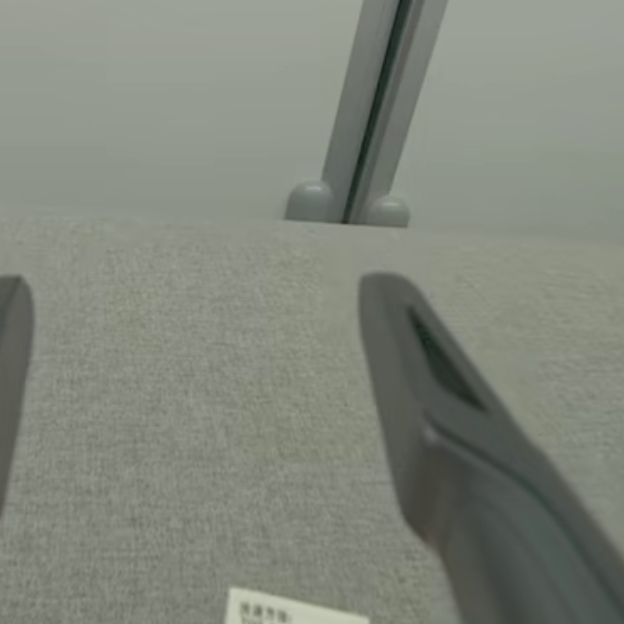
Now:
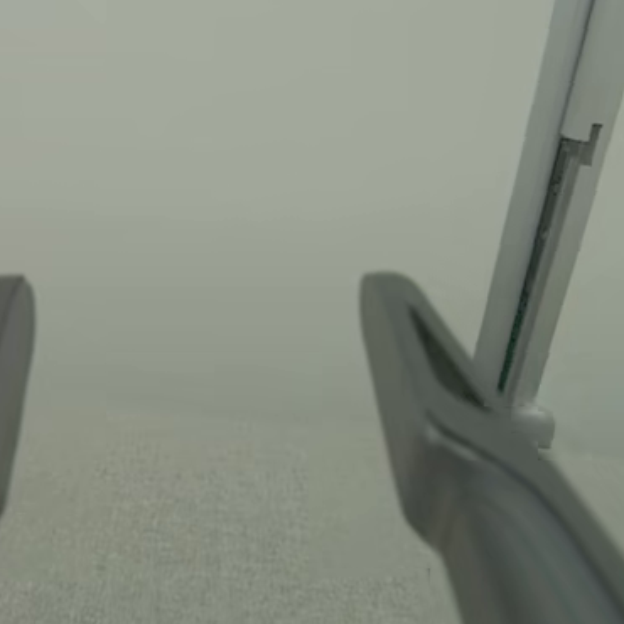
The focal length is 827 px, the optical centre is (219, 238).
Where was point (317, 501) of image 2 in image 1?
[130, 284]
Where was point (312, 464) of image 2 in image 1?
[129, 245]
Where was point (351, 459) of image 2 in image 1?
[176, 238]
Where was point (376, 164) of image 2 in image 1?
out of view
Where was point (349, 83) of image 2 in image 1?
out of view
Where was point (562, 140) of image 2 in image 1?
out of view
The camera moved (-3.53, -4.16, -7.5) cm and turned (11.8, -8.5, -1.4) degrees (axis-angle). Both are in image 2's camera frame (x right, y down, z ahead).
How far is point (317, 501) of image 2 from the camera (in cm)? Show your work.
In image 1: (130, 284)
Lens distortion: small
Corrected for the turn = (130, 284) rotated by (-11.8, 8.5, 1.4) degrees = (249, 458)
Parallax in x = 249 - 317 = -68 px
Pixels from centre = 249 - 219 = 30 px
Depth = (focal length * move right - pixels from centre * move ahead) / parallax = (827 * (-3.53) - 30 * (-7.5)) / (-68) = (-2919.31 - (-225)) / (-68) = -2694.31 / (-68) = 39.6 cm
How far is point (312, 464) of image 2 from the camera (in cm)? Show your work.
In image 1: (129, 245)
Lens distortion: small
Corrected for the turn = (129, 245) rotated by (-11.8, 8.5, 1.4) degrees = (250, 417)
Parallax in x = 250 - 312 = -62 px
Pixels from centre = 250 - 219 = 31 px
Depth = (focal length * move right - pixels from centre * move ahead) / parallax = (827 * (-3.53) - 31 * (-7.5)) / (-62) = (-2919.31 - (-232.5)) / (-62) = -2686.81 / (-62) = 43.3 cm
